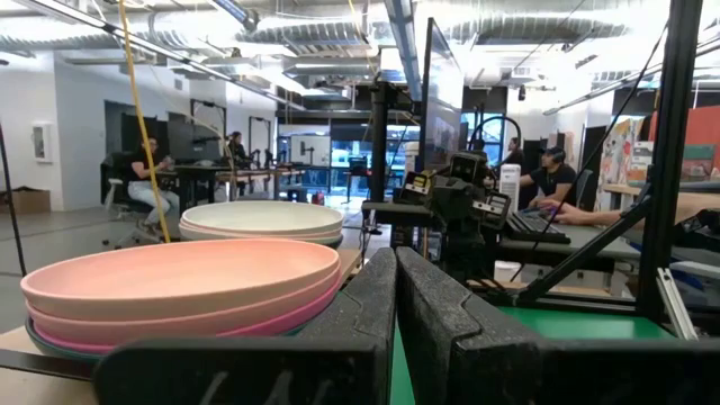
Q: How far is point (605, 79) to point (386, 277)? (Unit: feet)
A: 20.2 feet
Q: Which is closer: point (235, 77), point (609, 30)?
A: Point (609, 30)
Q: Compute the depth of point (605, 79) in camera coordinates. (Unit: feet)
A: 16.2 feet
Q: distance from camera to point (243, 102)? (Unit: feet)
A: 17.2 feet
